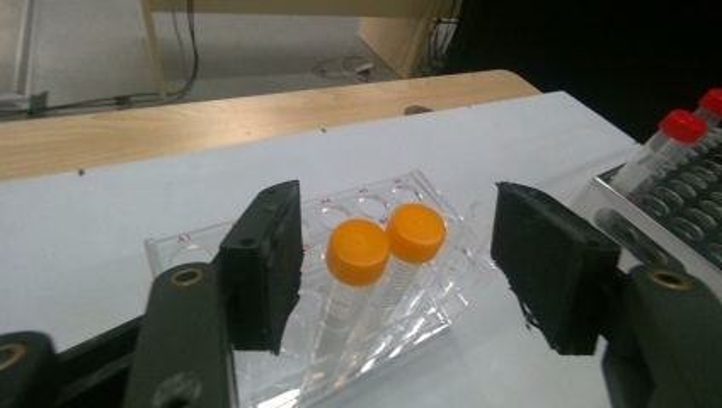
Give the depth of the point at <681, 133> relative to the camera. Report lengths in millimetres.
222
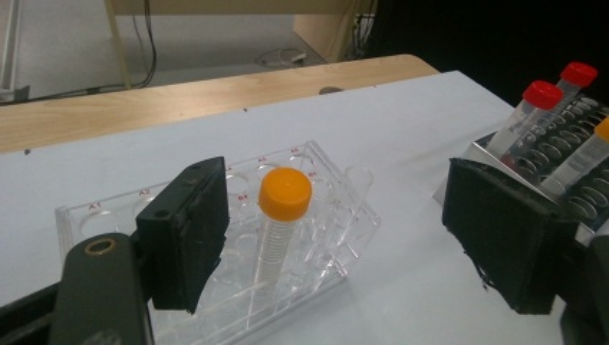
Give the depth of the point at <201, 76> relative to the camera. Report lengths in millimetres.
1645
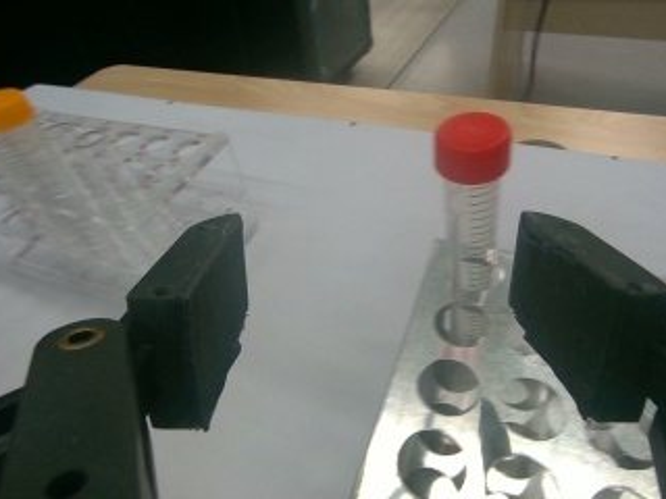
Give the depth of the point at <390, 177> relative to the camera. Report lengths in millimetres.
329
